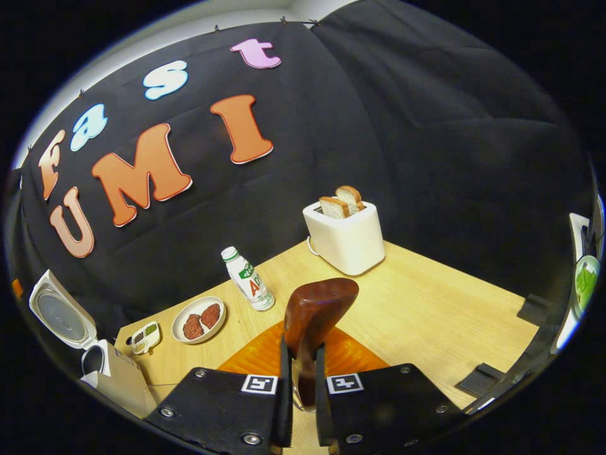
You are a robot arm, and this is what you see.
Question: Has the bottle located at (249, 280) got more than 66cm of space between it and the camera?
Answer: No

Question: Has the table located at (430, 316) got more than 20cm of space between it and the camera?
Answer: Yes

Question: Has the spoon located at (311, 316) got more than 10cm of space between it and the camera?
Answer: No

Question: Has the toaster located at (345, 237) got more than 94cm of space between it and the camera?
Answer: No

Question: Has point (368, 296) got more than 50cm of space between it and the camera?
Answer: No

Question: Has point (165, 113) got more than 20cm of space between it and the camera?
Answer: Yes

